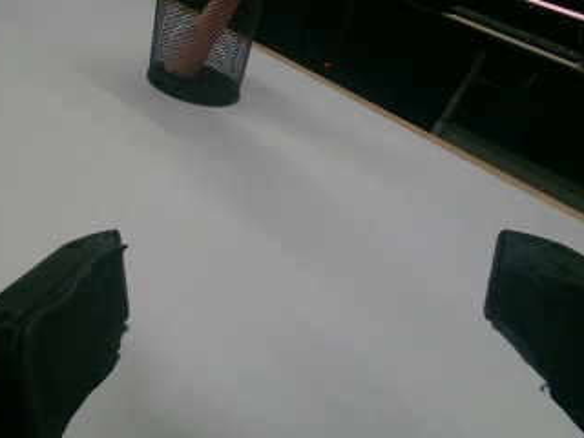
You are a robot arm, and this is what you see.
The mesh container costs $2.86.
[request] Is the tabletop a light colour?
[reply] Yes, it is.
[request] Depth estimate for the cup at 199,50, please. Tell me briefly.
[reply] Measured from the camera, the cup at 199,50 is 30.3 cm away.
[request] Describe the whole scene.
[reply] Two dark gripper fingers reach in from the left and right over a mostly empty, pale tabletop. A dark mesh container holding a pinkish-brown object stands near the table's far edge. Beyond the edge, the background is mostly dark.
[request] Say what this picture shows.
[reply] A dark mesh container with a pinkish-brown object inside stands on a pale tabletop, with two dark gripper fingers in the foreground.
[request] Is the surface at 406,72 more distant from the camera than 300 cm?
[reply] no
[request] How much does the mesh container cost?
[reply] The mesh container costs $2.86.
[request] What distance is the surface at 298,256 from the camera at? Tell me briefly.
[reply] The surface at 298,256 sits 21.7 cm from the camera.
